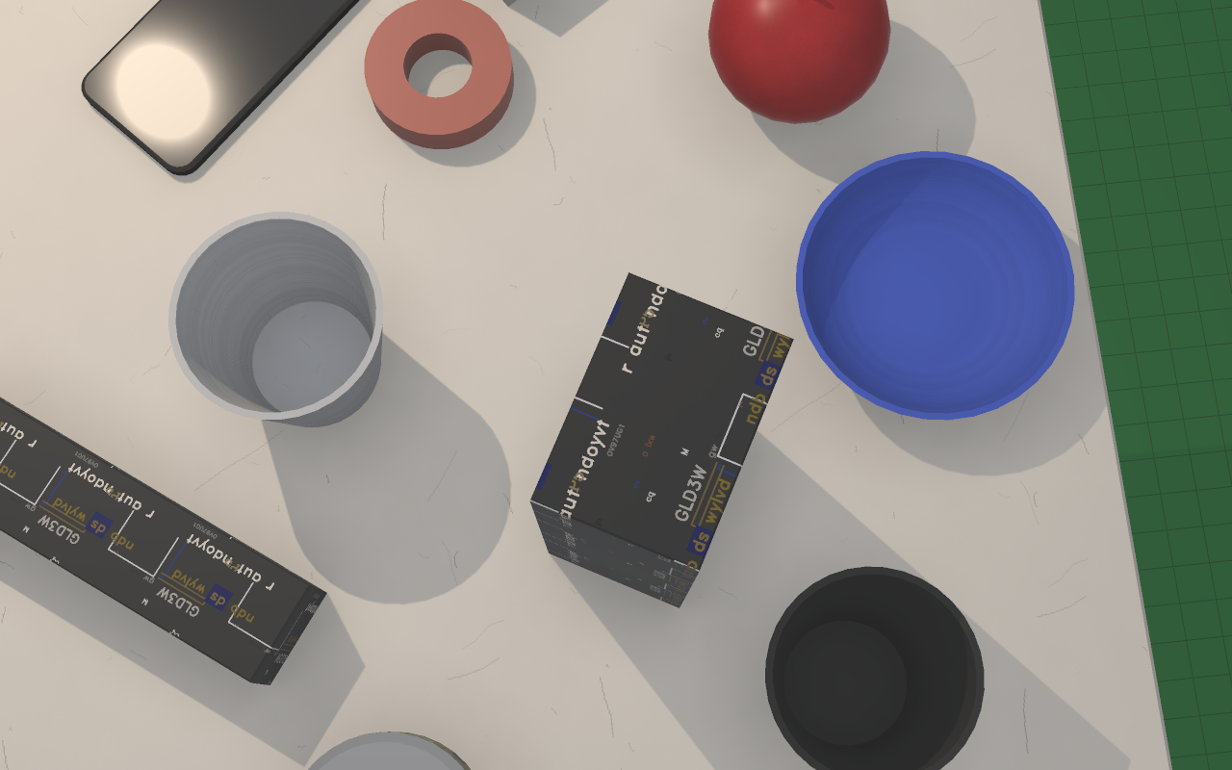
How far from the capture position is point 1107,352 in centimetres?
160.6

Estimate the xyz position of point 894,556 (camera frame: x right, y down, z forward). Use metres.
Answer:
(0.125, 0.077, 0.721)

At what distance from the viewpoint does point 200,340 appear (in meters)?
0.68

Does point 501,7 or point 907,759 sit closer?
point 907,759

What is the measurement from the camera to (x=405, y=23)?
0.75 m

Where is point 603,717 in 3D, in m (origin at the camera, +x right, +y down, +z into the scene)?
(-0.006, 0.146, 0.706)

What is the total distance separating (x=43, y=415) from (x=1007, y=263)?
1.462 feet

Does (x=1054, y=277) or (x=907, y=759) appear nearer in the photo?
(x=907, y=759)

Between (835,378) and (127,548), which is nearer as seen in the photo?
(127,548)

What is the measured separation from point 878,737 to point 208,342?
0.33 metres

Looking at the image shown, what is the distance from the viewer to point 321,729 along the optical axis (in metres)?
0.70

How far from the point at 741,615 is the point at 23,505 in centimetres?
31.3

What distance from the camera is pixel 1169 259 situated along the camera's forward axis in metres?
1.63

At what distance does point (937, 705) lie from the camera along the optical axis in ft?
2.17

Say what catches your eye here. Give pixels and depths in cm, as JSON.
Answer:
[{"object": "bowl", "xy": [935, 285], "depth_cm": 74.3}]

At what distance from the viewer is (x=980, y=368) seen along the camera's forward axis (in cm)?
73.1

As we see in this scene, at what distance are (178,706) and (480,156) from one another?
285 mm

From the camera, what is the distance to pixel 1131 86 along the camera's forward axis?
5.462 feet
